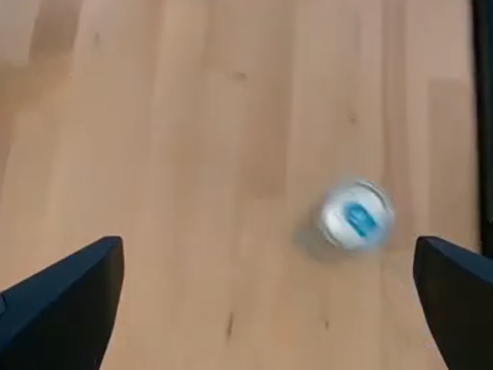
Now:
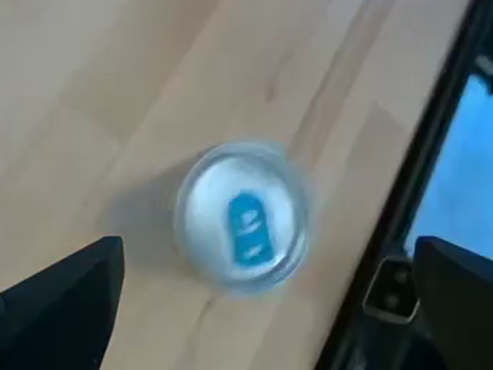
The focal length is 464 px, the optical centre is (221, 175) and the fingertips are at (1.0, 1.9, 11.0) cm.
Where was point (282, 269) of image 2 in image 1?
[386, 230]
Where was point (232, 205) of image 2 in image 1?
[345, 212]
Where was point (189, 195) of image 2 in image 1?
[324, 218]
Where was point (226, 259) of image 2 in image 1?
[360, 238]
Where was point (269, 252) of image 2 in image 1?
[375, 225]
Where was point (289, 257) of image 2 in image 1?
[386, 223]
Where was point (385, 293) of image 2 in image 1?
out of view
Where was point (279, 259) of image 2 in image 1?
[382, 226]
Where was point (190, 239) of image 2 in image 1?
[338, 238]
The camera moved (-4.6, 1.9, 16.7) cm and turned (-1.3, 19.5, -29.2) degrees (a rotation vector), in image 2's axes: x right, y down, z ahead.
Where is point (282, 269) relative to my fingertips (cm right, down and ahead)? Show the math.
Match in image 1: (386, 230)
Lens distortion: small
Without the rotation = (386, 230) rotated by (1.3, -19.5, 29.2) degrees = (186, 249)
Disparity in x = 186 − 282 = -96 px
Pixels from centre = 186 − 221 = -35 px
Depth = (focal length × move right − pixels from centre × move ahead) / disparity = (464 × (-4.6) − (-35) × 16.7) / (-96) = (-2134.4 − (-584.5)) / (-96) = -1549.9 / (-96) = 16.1 cm
Right of the camera = (x − centre x) × depth / focal length = (282 − 221) × 16.1 / 464 = 2.1 cm
Down from the camera = (y − centre y) × depth / focal length = (269 − 175) × 16.1 / 464 = 3.3 cm
From the fingertips = (right, down, depth) − fingertips = (2.1, 3.3, 16.1) − (1.0, 1.9, 11.0) = (1.1, 1.4, 5.1) cm
If I closed now, would that point be between the fingertips? no
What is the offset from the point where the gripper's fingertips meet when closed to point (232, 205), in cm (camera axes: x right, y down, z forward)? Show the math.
Match in image 1: (345, 212)
Lens distortion: small
Without the rotation = (345, 212) rotated by (1.3, -19.5, 29.2) degrees = (161, 216)
Disparity in x = 161 − 232 = -71 px
Pixels from centre = 161 − 221 = -60 px
Depth = (focal length × move right − pixels from centre × move ahead) / disparity = (464 × (-4.6) − (-60) × 16.7) / (-71) = (-2134.4 − (-1002)) / (-71) = -1132.4 / (-71) = 15.9 cm
Right of the camera = (x − centre x) × depth / focal length = (232 − 221) × 15.9 / 464 = 0.4 cm
Down from the camera = (y − centre y) × depth / focal length = (205 − 175) × 15.9 / 464 = 1.0 cm
From the fingertips = (right, down, depth) − fingertips = (0.4, 1.0, 15.9) − (1.0, 1.9, 11.0) = (-0.6, -0.9, 4.9) cm
If I closed now, would that point be between the fingertips? no
